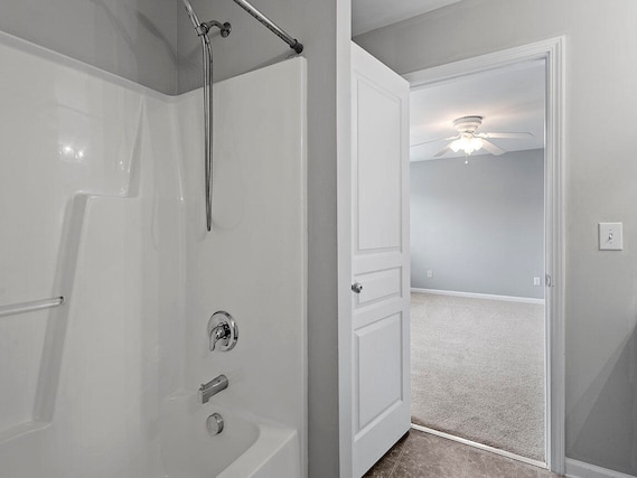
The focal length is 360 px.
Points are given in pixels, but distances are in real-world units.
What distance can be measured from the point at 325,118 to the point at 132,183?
0.86 meters

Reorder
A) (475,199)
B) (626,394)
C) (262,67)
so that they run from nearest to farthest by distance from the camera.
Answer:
1. (262,67)
2. (626,394)
3. (475,199)

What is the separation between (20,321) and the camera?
1.15 metres

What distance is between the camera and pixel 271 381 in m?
1.35

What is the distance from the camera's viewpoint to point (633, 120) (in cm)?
173

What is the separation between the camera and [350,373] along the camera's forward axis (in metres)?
1.33

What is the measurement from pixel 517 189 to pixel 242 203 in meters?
6.16

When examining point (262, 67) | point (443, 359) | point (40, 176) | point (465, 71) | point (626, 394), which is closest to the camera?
point (40, 176)

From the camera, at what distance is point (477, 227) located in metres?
6.64

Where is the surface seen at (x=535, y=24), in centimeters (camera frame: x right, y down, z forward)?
(112, -111, 190)

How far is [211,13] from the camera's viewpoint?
1619 millimetres

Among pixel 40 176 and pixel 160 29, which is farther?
pixel 160 29

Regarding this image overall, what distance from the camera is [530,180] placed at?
20.3ft

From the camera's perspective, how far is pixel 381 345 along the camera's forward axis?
1917 mm

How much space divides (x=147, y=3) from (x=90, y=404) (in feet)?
5.65

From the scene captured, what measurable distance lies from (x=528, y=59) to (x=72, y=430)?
2.64 meters

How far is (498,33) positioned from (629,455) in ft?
7.18

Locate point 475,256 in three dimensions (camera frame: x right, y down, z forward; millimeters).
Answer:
(2847, 327, 6665)

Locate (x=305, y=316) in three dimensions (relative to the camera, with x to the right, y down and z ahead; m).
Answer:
(-0.05, 0.29, 1.32)

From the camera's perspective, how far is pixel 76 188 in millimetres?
1307

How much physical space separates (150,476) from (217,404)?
0.39 m

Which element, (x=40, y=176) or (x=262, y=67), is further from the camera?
(x=262, y=67)

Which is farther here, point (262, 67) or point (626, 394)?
point (626, 394)
